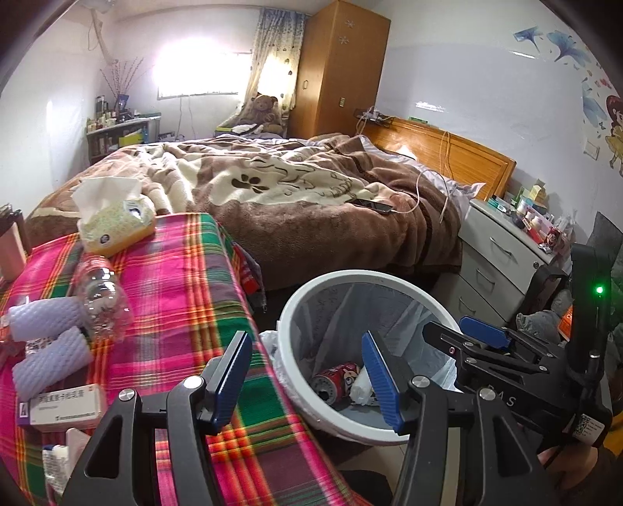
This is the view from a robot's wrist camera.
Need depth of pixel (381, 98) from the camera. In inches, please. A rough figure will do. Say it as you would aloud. sixty-five inches
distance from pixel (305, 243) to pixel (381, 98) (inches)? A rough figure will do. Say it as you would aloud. seventy-six inches
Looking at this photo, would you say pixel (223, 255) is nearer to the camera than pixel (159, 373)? nope
